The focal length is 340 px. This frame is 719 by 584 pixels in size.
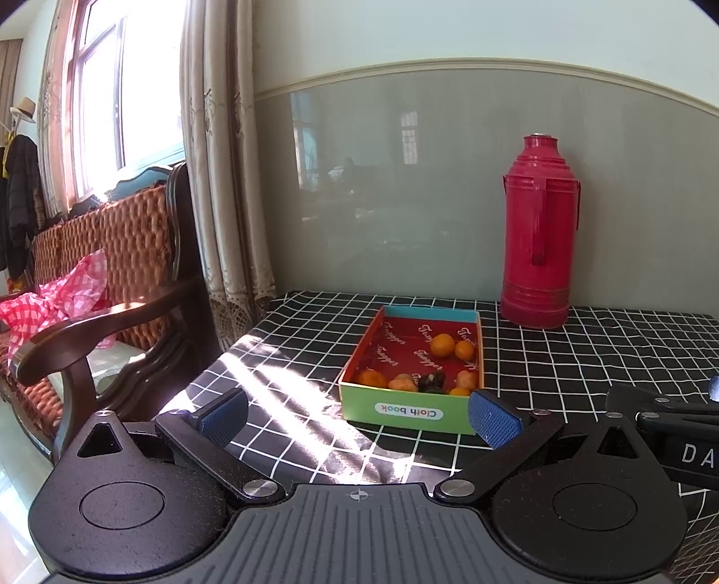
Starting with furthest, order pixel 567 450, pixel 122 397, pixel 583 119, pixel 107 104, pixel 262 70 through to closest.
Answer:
1. pixel 107 104
2. pixel 262 70
3. pixel 122 397
4. pixel 583 119
5. pixel 567 450

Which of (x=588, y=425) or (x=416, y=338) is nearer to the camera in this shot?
(x=588, y=425)

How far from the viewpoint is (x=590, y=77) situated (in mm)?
463

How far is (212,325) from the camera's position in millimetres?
897

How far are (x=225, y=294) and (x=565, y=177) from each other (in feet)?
2.552

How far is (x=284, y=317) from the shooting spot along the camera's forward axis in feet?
2.312

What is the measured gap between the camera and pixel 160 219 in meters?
0.798

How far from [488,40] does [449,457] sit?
0.798 m

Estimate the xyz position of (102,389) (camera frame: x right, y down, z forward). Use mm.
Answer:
(-614, 189, 615)

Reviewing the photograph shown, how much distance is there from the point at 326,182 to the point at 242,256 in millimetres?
275

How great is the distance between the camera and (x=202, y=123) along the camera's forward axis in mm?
645

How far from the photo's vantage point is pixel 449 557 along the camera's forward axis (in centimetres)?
4.2

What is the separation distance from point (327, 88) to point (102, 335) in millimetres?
758

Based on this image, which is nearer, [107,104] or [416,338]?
[416,338]

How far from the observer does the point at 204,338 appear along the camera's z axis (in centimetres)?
87.1

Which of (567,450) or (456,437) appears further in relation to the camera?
(456,437)

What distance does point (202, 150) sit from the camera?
672 millimetres

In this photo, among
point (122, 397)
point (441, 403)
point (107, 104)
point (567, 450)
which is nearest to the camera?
point (567, 450)

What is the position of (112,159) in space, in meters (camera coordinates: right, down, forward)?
(-1.138, -0.698, 1.119)

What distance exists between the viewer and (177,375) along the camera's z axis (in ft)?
2.610

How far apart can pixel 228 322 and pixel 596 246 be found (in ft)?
2.964

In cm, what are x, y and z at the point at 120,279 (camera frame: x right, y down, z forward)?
(-77.9, -10.0, 89.3)

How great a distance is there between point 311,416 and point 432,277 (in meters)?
0.475
